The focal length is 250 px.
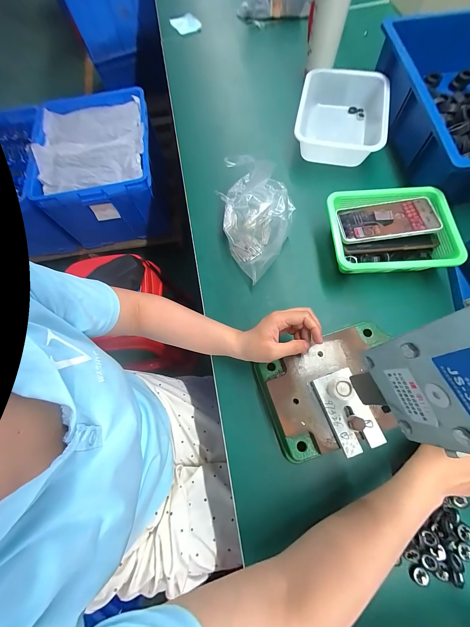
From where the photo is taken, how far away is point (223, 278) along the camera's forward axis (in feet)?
1.61

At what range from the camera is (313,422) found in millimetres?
347

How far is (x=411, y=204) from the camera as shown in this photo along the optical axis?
0.45m

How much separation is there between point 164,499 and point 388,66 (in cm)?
102.0

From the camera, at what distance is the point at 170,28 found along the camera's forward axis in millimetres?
802

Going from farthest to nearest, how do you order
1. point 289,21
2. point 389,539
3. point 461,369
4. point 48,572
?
point 289,21, point 389,539, point 48,572, point 461,369

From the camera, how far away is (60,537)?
184mm

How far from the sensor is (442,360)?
0.455 ft

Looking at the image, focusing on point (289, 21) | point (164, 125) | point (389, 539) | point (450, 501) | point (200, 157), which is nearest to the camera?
point (389, 539)

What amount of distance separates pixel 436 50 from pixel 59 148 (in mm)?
1333

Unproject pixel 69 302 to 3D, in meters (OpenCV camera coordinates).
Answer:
(-0.194, -0.013, 0.288)

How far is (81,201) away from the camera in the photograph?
1004mm

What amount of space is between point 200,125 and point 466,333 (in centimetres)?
145.7

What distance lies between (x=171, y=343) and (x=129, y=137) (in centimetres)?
110.2

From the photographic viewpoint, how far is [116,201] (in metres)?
1.03

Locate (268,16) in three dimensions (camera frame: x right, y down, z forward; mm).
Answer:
(105, -926, 764)

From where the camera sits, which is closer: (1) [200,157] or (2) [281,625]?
(2) [281,625]

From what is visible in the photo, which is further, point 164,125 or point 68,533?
point 164,125

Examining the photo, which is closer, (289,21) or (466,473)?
(466,473)

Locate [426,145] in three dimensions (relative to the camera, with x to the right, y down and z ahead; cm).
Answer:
(35.8, -31.4, 46.0)

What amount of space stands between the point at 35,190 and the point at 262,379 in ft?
4.14

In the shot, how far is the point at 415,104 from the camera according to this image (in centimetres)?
49.1

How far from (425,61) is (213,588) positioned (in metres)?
1.14
